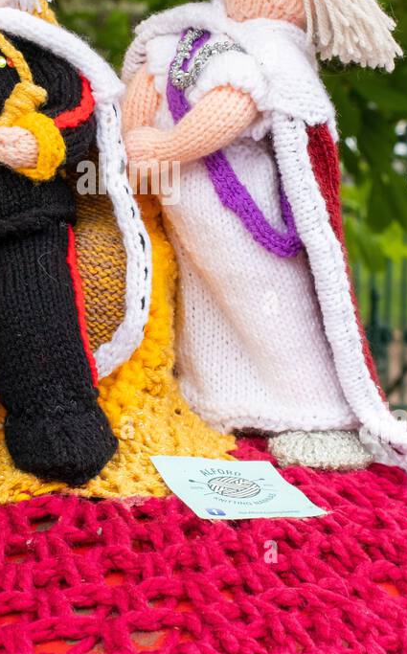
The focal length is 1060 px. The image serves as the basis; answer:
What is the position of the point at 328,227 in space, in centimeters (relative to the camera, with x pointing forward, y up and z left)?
(107, 10, -13)

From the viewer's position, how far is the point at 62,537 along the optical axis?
0.91 metres

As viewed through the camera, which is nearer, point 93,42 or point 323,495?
point 323,495

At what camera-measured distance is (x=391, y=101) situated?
158cm

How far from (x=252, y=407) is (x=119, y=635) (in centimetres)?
34

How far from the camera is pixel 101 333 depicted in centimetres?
102

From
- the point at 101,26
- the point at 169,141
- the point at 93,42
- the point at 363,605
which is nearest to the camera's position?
the point at 363,605

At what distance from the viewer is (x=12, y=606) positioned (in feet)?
2.77

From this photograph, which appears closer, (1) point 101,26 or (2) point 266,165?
(2) point 266,165

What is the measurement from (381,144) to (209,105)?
2.39ft

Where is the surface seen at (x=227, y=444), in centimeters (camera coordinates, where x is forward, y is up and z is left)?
(109, -12, -2)

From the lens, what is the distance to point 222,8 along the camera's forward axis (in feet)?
3.65

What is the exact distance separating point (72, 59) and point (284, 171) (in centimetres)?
24

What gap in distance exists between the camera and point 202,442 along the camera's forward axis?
3.51ft

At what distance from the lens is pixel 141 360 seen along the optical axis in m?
1.08

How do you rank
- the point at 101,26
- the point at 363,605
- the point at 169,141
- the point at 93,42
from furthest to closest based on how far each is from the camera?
1. the point at 101,26
2. the point at 93,42
3. the point at 169,141
4. the point at 363,605

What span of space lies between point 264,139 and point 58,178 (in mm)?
222

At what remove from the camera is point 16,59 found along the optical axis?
982 mm

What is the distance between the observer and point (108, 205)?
3.46 feet

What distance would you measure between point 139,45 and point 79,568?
0.56 metres

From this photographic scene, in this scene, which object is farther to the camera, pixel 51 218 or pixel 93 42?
pixel 93 42

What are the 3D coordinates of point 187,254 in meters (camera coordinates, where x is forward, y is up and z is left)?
(1.11, 0.08, 0.02)

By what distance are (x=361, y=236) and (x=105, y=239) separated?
1268 millimetres
